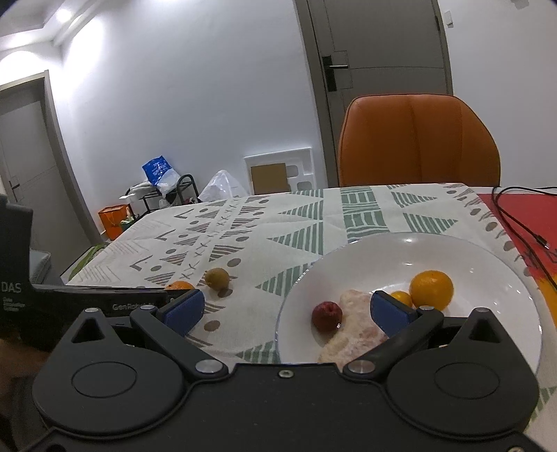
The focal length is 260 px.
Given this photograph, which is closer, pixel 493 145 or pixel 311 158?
pixel 493 145

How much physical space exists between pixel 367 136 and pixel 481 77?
92.8 cm

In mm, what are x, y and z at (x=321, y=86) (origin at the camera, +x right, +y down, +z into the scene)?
(212, -870, 1404)

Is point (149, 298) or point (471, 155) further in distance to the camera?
point (471, 155)

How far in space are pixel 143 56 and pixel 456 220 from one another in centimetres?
217.0

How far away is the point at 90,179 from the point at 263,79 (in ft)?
6.711

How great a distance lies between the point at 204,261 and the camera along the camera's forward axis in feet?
1.085

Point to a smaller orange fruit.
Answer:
(402, 298)

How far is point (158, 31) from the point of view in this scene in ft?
4.308

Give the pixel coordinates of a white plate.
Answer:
[487, 257]

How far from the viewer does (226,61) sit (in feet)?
4.619

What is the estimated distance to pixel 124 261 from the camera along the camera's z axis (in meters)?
0.387

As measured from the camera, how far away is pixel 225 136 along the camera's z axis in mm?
1690

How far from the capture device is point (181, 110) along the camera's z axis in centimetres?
163.0

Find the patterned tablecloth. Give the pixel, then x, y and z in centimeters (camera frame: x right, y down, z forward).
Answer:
[296,223], at (1.5, -0.9, 37.6)

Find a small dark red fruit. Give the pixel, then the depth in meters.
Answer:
[326,315], 0.193 meters

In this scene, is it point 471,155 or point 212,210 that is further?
point 471,155

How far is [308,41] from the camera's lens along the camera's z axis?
1264 millimetres

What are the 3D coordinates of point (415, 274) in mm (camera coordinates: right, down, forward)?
(125, 43, 226)

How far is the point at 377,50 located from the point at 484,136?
3.472ft

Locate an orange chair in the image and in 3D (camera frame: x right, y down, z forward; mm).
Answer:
(418, 139), at (368, -251, 629)

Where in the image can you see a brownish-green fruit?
(217, 277)

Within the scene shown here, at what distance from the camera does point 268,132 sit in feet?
5.339
